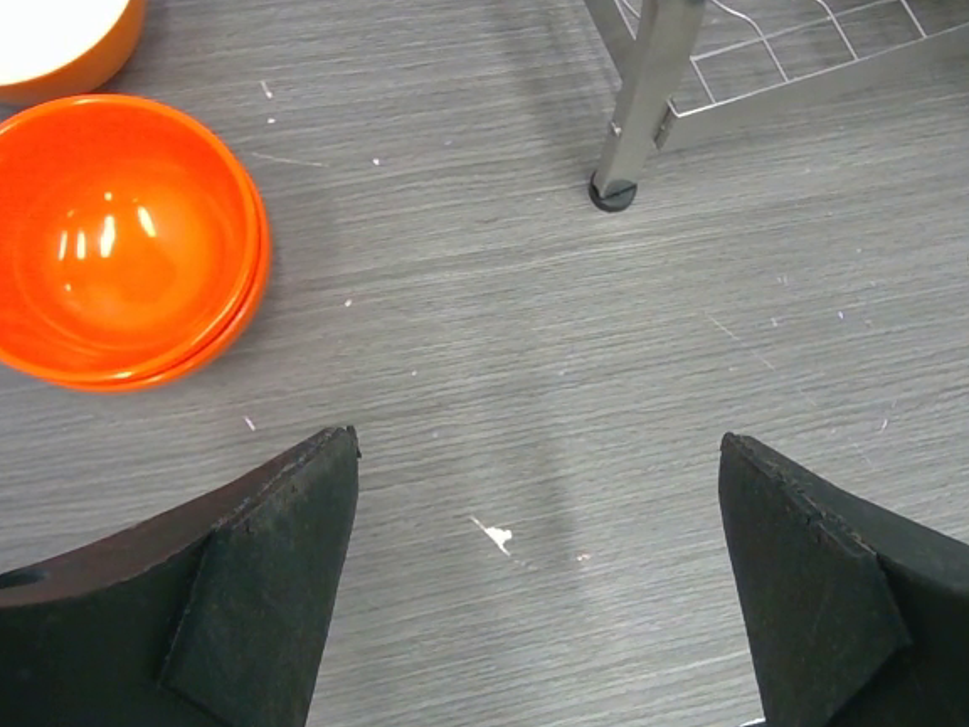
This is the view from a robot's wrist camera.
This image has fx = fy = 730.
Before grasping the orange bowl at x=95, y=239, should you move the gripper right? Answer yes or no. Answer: No
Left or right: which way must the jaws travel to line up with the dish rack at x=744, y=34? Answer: Right
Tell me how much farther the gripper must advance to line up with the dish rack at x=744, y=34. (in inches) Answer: 11.8 inches
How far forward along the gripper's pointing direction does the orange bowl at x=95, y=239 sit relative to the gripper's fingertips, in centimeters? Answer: 14.1 centimeters
